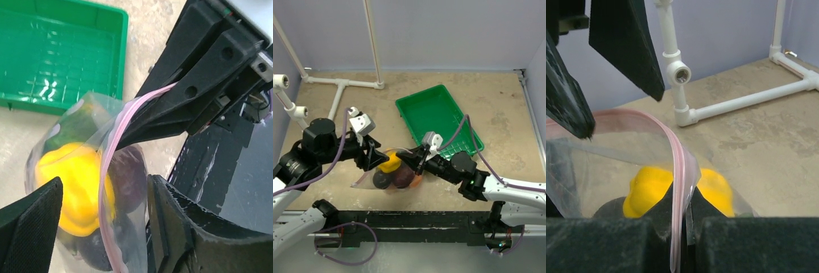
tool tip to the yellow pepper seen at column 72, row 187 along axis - 0.026m.
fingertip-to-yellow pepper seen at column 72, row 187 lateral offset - Left 0.033m.
